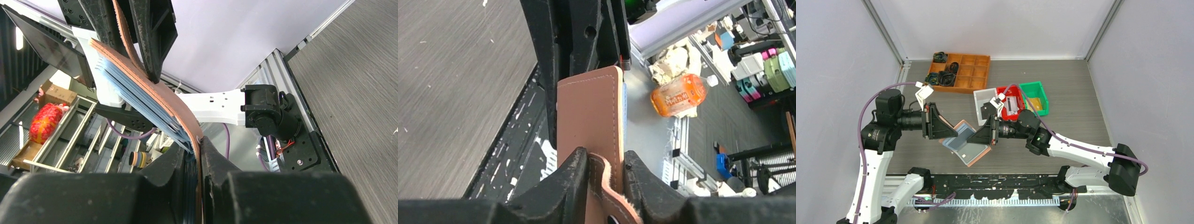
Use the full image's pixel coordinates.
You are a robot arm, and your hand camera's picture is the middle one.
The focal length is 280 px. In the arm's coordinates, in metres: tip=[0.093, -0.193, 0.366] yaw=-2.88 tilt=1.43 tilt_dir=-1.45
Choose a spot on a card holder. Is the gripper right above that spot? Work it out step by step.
Card holder: pixel (589, 108)
Spot straight below the gripper: (419, 222)
Offset right in the image ≈ -0.017 m (measured parallel to the ground, though from here the point appears right of the landing spot)
Offset up in the image ≈ 0.015 m
Image right, in the arm's axes = (cos(yaw), sin(yaw)) = (cos(-2.88), sin(-2.88)) = (-0.966, -0.259)
Image up, in the arm's axes = (-sin(yaw), cos(yaw)) = (0.259, -0.966)
Move = offset right * image right + offset up * image up = -0.017 * (-0.966, -0.259) + 0.015 * (0.259, -0.966) = (0.020, -0.010) m
Target = tip + move = (0.093, -0.193) + (0.020, -0.010) = (0.113, -0.203) m
Length of the move = sqrt(0.020^2 + (-0.010)^2) = 0.022 m
Lined up (within 0.02 m)? 0.022 >= 0.02, so no
